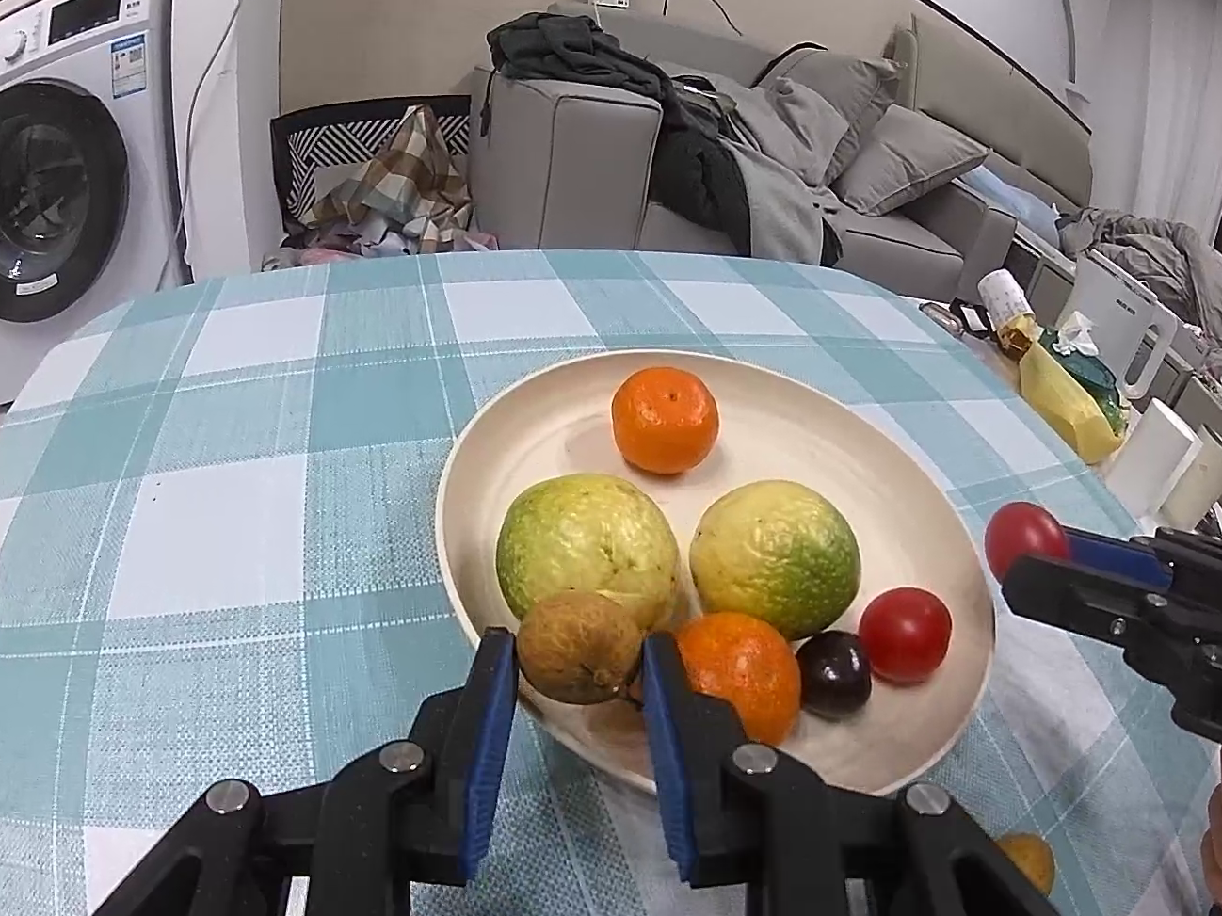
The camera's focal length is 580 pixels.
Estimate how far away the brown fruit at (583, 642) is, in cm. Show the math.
Actual size ≈ 2.4 cm
Endpoints: (576, 704), (590, 589)
Size in pixels = √((590 - 576)² + (704 - 589)²) = 116 px
Depth = focal length · actual size / size in pixels = 580 · 2.4 / 116 = 12.0 cm
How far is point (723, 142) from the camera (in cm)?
89.3
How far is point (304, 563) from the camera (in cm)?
17.8
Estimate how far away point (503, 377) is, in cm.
27.0
